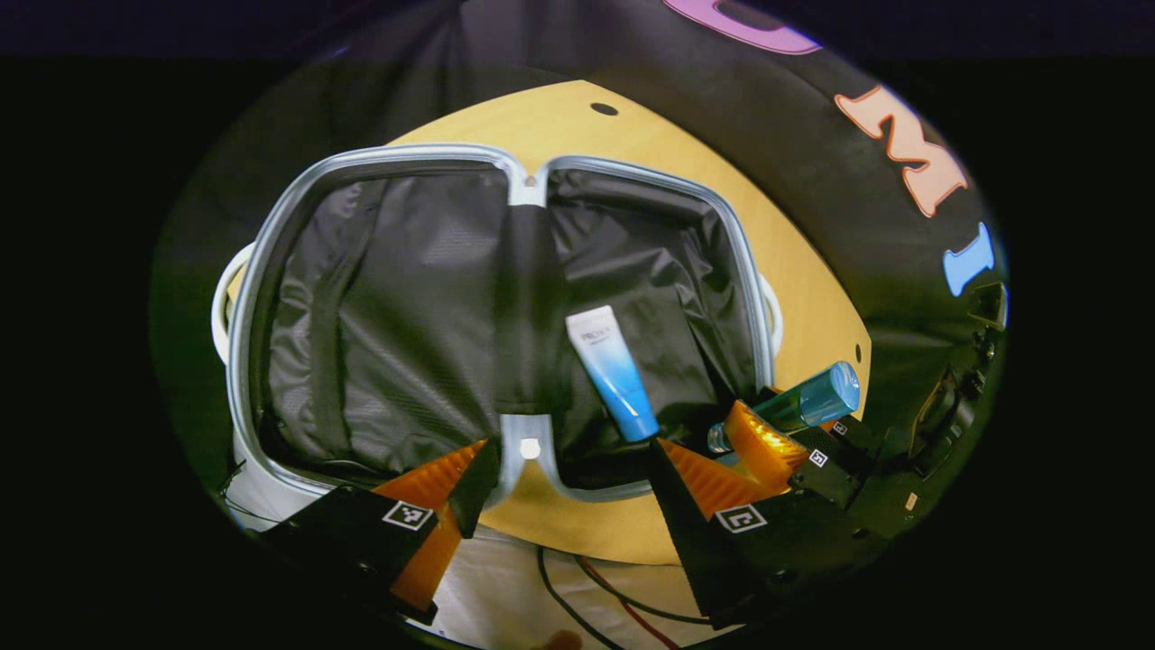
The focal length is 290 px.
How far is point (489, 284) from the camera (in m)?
0.196
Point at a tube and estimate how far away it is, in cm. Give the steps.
Location: (591, 326)
Edges: (594, 382), (635, 365)
Apparent span = √((635 - 594)² + (382 - 365)²) = 44 px
True span ≈ 3.7 cm
Depth = focal length · true span / apparent span = 290 · 3.7 / 44 = 24.4 cm
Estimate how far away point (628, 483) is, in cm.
18.2
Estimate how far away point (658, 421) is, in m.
0.254
